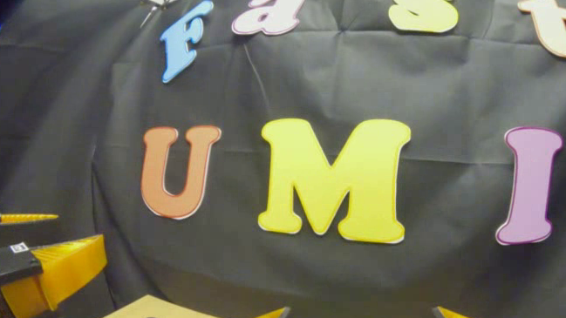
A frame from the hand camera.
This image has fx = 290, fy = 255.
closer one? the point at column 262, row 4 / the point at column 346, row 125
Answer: point at column 346, row 125
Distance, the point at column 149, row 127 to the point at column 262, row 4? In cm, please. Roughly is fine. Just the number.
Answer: 58
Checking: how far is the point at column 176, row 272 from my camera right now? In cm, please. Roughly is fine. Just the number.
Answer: 74
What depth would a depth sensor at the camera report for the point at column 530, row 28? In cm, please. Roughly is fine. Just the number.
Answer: 49
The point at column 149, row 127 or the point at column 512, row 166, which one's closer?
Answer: point at column 512, row 166
